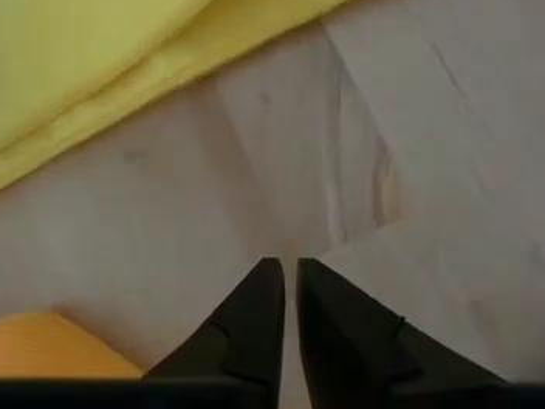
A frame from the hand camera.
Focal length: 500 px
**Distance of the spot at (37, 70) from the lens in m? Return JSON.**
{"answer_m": 0.194}

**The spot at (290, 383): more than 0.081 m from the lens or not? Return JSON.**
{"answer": true}

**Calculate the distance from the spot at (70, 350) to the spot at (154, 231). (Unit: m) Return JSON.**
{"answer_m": 0.051}

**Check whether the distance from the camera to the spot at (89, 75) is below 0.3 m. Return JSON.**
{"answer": true}

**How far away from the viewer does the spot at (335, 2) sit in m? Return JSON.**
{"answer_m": 0.176}

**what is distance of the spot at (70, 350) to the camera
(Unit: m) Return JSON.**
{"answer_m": 0.173}

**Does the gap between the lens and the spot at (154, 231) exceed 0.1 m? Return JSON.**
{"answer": true}

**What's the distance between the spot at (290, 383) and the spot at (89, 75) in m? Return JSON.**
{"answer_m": 0.137}

